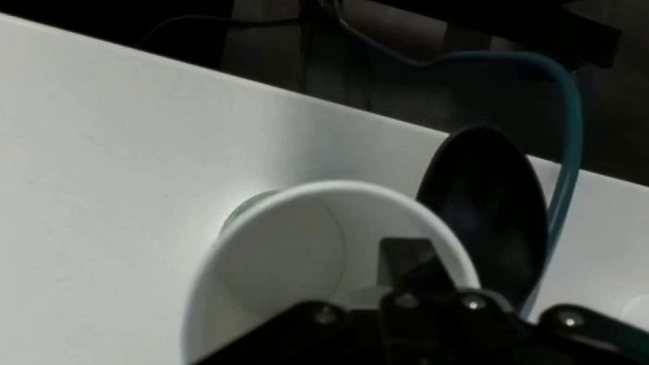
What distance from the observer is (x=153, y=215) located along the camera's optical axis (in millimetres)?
258

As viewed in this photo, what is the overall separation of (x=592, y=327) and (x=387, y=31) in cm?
108.7

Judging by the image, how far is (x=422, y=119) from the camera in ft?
3.92

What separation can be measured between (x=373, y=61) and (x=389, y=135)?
2.986 feet

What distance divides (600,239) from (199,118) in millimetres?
213

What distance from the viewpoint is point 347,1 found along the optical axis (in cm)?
113.3

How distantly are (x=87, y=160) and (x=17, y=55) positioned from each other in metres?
0.05

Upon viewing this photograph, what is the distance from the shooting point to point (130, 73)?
0.818 feet

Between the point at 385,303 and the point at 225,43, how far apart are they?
102.7cm

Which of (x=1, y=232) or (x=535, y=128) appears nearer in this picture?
(x=1, y=232)

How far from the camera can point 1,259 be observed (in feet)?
0.80

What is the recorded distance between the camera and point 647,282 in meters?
0.32

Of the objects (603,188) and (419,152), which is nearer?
(419,152)

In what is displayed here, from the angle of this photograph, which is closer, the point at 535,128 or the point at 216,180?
the point at 216,180

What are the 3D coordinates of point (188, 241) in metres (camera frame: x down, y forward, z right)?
(0.027, 0.262, -0.062)

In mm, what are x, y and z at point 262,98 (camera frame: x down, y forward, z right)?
(-37, 263, -28)

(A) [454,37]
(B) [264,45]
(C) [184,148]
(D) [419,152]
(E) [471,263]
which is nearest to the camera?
(E) [471,263]

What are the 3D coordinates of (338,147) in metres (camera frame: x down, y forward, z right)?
(-0.016, 0.273, 0.006)

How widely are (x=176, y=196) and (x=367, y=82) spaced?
937 millimetres

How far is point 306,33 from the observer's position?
1126mm

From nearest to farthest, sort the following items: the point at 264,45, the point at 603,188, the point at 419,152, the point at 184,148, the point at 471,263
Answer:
the point at 471,263
the point at 184,148
the point at 419,152
the point at 603,188
the point at 264,45

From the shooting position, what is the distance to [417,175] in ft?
0.93

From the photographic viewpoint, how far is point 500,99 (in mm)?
1231
